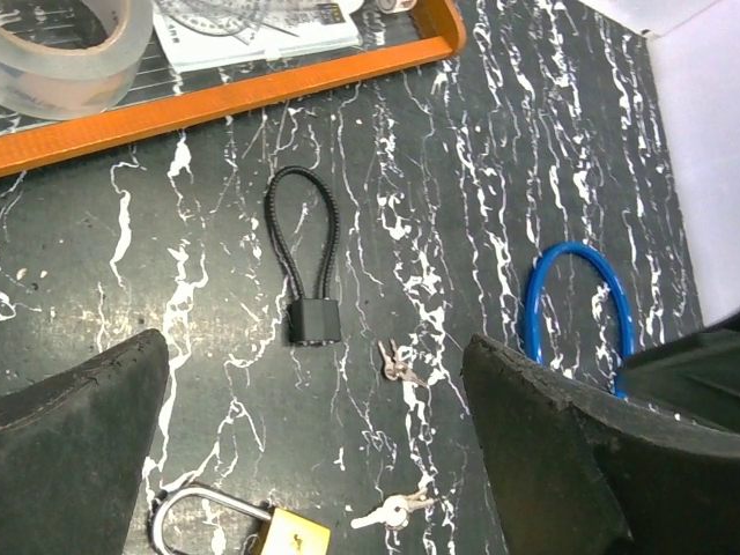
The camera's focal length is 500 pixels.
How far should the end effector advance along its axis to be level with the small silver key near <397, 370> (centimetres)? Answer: 12.3 cm from the fingertips.
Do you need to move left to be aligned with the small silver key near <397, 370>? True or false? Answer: False.
